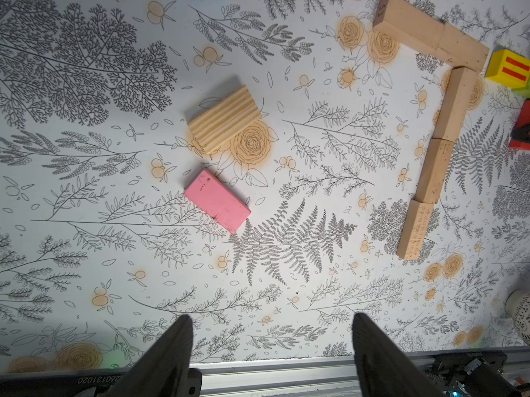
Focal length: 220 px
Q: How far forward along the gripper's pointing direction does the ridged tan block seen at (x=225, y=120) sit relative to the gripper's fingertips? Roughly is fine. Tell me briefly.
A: Roughly 0.14 metres.
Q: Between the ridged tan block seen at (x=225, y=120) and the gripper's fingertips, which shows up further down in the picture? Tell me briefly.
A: In the picture, the gripper's fingertips appear further down.
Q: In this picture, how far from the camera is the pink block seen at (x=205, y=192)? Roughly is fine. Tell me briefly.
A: 0.21 metres from the camera.
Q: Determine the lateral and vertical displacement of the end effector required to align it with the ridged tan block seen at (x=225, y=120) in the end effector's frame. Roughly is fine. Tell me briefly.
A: Roughly 0.04 metres to the left and 0.06 metres up.
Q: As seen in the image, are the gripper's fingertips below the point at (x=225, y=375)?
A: No.
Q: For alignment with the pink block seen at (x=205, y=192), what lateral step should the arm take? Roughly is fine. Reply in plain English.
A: For the pink block seen at (x=205, y=192): 0.06 metres to the left.
